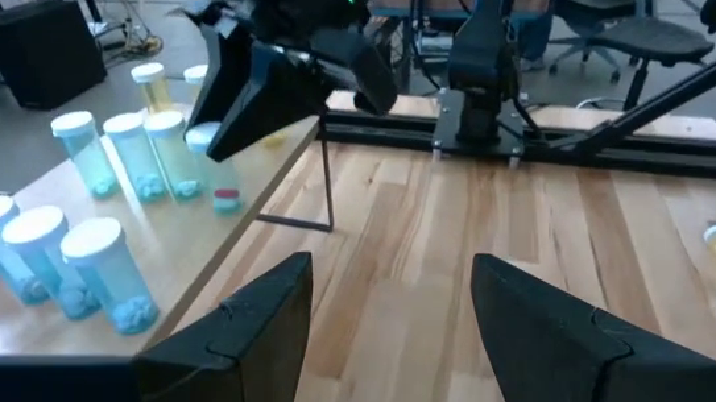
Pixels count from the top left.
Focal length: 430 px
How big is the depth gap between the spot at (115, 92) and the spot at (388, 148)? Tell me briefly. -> 91.2 in more distance.
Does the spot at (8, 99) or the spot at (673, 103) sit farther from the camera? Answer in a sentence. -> The spot at (8, 99) is the more distant one.
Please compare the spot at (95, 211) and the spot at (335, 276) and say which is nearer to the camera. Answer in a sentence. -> The spot at (95, 211) is closer to the camera.
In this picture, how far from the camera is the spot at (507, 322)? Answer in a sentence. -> That's 3.4 in.
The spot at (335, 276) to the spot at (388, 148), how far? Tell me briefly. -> Roughly 10.3 in in a straight line.
